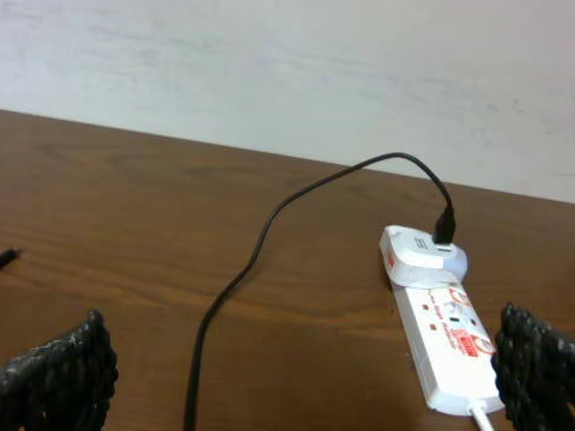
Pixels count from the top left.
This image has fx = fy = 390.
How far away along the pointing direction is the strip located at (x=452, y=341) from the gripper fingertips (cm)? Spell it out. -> Sixteen centimetres.
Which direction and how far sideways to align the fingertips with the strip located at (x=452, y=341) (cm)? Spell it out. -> Right twelve centimetres.
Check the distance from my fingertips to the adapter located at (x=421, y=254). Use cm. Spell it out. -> Twenty-seven centimetres.
